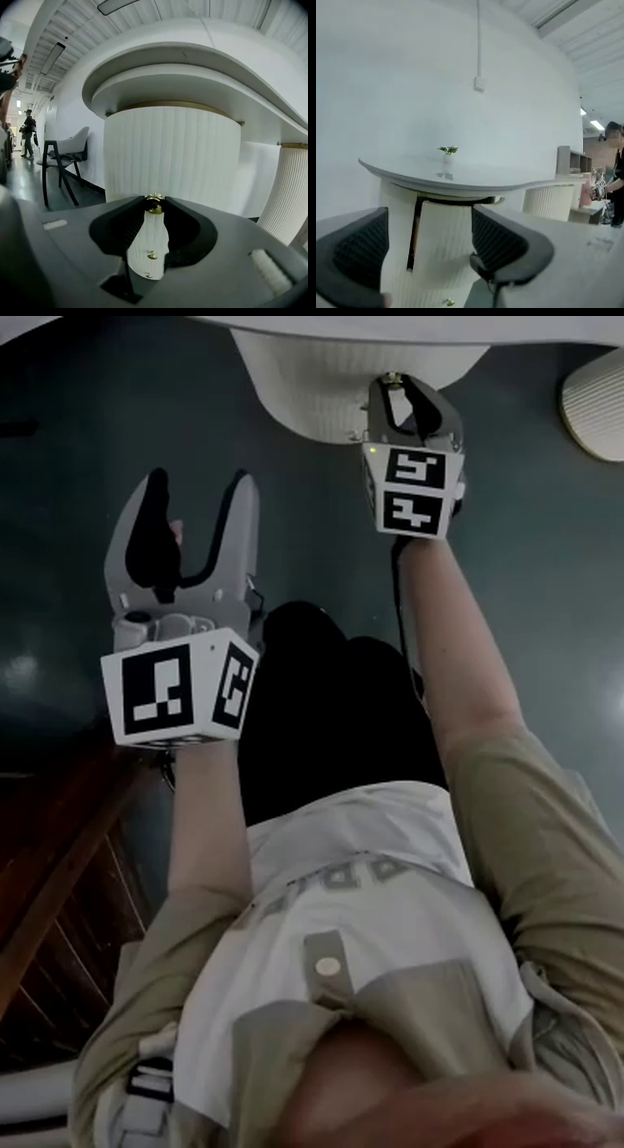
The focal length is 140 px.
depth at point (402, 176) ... 21.6 cm.
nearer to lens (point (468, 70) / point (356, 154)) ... Point (356, 154).
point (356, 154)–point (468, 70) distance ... 91.8 cm.
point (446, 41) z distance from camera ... 83.0 cm.
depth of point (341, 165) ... 54.2 cm.
